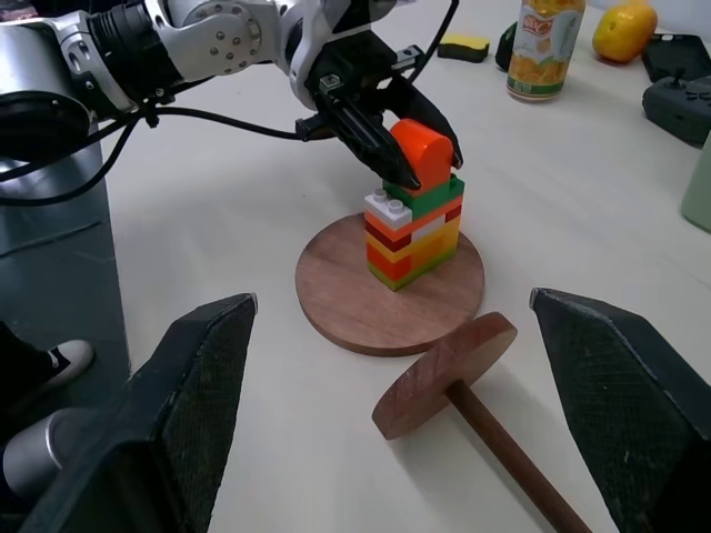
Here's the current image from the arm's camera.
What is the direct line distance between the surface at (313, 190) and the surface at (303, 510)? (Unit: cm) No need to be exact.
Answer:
27 cm
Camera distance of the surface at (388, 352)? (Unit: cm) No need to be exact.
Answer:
29 cm
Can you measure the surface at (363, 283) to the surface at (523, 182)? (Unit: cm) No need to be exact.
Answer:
20 cm
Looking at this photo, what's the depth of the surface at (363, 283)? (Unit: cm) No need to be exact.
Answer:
32 cm
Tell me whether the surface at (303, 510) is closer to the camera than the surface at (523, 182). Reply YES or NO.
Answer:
YES
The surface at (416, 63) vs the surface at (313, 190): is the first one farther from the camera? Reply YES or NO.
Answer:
NO
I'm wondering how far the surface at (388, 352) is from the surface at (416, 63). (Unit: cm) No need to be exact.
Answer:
19 cm
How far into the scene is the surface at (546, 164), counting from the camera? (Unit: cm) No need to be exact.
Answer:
43 cm
